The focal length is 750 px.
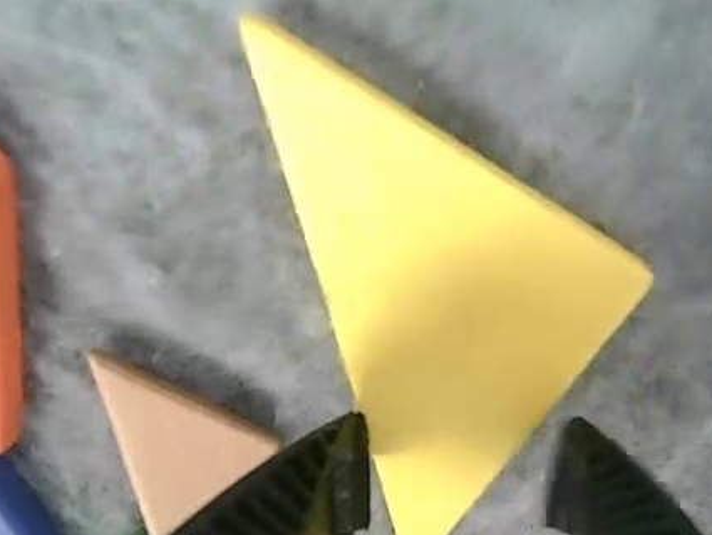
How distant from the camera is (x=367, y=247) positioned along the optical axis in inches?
4.50

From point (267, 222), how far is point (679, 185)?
6.6 cm

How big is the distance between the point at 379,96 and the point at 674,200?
4.9cm

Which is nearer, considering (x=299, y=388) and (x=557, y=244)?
(x=557, y=244)

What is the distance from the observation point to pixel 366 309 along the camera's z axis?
11.7cm

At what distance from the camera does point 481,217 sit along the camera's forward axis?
11.1 cm

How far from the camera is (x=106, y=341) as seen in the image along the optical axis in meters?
0.13

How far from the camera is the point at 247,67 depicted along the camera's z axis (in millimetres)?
117

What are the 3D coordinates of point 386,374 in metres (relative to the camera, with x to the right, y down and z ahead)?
(0.005, 0.017, 0.120)

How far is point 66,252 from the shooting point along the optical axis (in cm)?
12.9

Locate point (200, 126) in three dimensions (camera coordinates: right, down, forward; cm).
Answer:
(-2.4, -2.1, 12.1)

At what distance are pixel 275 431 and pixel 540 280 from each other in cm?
5.6

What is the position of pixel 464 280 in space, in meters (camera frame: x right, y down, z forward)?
(0.016, 0.002, 0.113)

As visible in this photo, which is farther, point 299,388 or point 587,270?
point 299,388

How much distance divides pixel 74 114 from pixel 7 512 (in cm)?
7.0

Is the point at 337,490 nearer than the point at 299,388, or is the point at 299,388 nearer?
the point at 337,490

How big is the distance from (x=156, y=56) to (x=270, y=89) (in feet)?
0.07

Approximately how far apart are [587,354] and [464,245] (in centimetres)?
2.6

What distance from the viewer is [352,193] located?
11.3 cm

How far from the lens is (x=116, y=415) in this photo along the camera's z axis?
131 millimetres

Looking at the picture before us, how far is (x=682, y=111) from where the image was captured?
0.371 ft
